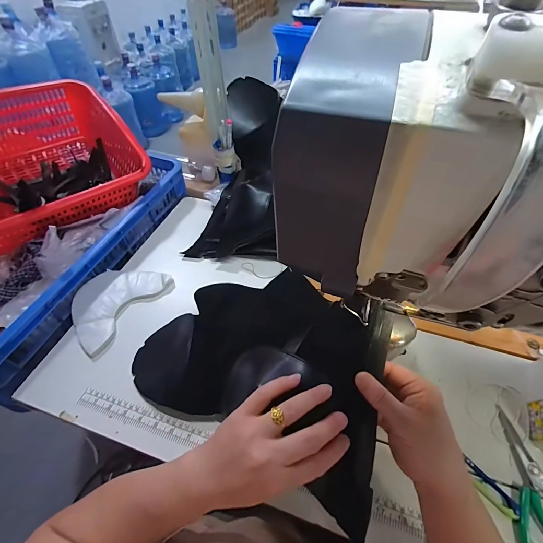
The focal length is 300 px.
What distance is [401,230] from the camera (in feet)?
0.517

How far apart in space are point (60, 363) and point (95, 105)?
0.595 m

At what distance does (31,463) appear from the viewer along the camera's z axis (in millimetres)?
1069

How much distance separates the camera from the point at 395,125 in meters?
0.118

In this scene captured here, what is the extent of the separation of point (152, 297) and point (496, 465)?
57.7cm

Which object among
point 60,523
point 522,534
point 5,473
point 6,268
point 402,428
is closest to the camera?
point 402,428

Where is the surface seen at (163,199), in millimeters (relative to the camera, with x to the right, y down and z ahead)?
(-257, -172, 722)

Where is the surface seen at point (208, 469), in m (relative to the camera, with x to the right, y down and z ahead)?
(-0.055, 0.172, 0.264)

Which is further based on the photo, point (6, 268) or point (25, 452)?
point (25, 452)

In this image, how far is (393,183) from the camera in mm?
134

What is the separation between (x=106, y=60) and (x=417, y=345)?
2815 mm

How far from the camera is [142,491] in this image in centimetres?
29.3

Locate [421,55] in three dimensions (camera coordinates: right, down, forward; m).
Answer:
(0.061, -0.089, 0.124)

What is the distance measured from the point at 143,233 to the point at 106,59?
2.295 m

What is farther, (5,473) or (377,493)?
(5,473)

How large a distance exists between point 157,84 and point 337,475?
8.968ft

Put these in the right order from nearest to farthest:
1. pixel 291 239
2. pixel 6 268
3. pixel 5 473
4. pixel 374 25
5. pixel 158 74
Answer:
pixel 374 25
pixel 291 239
pixel 6 268
pixel 5 473
pixel 158 74

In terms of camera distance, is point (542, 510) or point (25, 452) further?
point (25, 452)

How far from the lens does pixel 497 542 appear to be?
25.1 cm

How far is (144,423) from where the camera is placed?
1.401 feet

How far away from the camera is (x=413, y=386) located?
292 mm

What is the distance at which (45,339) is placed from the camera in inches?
20.70

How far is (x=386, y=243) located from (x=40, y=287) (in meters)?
0.608
